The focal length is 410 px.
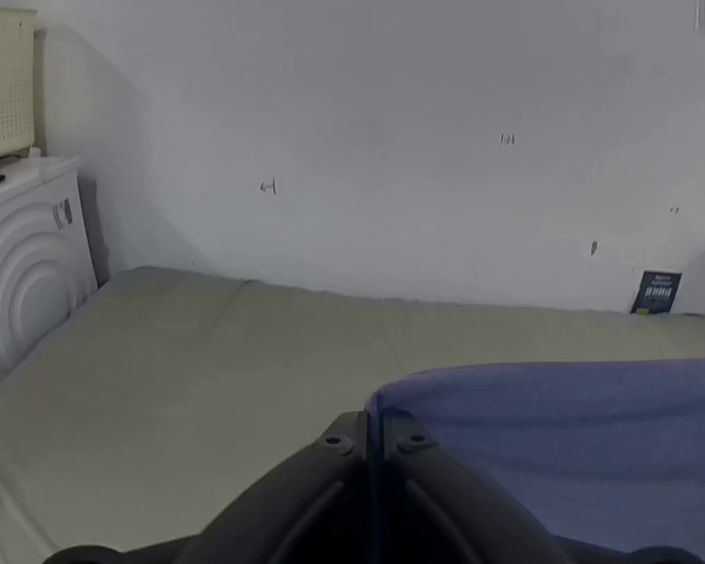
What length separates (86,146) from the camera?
3.668ft

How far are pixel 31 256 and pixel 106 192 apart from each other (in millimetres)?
394

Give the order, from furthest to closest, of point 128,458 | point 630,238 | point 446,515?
1. point 630,238
2. point 128,458
3. point 446,515

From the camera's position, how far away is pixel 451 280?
119.5 cm

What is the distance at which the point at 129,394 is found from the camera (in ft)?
2.380

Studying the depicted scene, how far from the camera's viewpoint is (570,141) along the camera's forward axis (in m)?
0.962

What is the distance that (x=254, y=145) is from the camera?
106.9 centimetres

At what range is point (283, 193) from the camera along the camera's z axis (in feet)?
3.696

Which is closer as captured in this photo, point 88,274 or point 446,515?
point 446,515

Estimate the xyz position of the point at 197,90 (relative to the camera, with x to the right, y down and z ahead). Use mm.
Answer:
(-447, -530, 1008)

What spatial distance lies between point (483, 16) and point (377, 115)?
387 mm

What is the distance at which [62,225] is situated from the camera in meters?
0.998

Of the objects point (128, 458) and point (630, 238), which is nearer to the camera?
point (128, 458)

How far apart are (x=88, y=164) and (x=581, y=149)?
1545 millimetres

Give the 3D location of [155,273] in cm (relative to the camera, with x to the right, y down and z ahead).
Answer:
(-60.4, -1.6, 115.4)

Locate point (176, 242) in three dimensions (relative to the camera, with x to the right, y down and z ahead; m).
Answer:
(-0.574, -0.118, 1.243)

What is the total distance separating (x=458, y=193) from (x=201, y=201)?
2.490 feet

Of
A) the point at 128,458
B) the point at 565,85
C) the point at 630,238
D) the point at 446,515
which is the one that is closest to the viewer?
the point at 446,515

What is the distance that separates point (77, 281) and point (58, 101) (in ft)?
2.018

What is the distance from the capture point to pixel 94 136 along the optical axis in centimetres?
110.0

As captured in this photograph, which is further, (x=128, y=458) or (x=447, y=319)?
(x=447, y=319)

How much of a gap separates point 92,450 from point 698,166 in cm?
170.9

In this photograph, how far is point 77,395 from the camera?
696 millimetres
